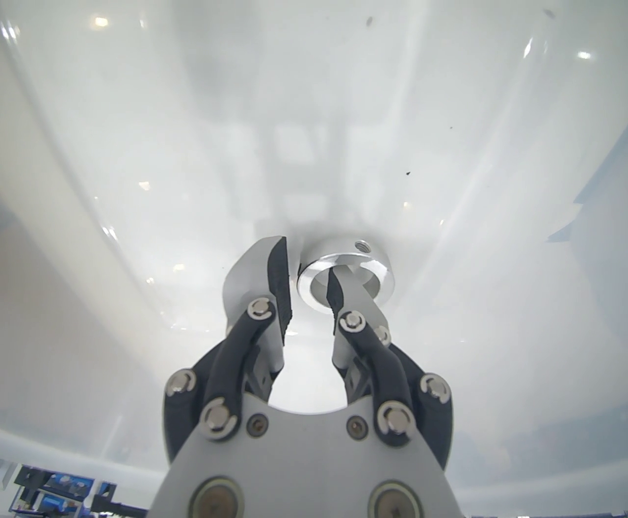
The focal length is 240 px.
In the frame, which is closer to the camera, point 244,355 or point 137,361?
point 244,355

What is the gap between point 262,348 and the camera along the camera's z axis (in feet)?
0.26

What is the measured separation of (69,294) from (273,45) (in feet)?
0.68

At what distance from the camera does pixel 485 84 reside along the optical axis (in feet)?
0.23

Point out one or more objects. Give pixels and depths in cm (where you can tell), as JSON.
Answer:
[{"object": "silver collar ring", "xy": [333, 251]}, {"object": "white tray", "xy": [146, 122], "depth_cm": 8.3}]

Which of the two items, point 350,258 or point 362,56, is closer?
point 362,56

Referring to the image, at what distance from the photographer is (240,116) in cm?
8.0

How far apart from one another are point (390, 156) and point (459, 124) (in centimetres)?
2.5

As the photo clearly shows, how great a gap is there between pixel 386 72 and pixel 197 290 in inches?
5.74

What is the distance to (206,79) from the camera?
7.3 centimetres

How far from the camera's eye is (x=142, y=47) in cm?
6.7

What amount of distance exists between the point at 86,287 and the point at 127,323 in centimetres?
4.5

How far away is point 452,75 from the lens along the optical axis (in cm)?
6.8

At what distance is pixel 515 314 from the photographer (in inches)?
5.96

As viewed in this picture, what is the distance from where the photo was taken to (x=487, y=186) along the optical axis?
92mm

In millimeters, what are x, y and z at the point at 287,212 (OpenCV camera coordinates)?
(-8, -22, 106)

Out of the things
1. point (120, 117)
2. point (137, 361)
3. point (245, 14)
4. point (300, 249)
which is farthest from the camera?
point (137, 361)

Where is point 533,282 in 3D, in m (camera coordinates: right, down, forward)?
(0.132, 0.012, 0.129)
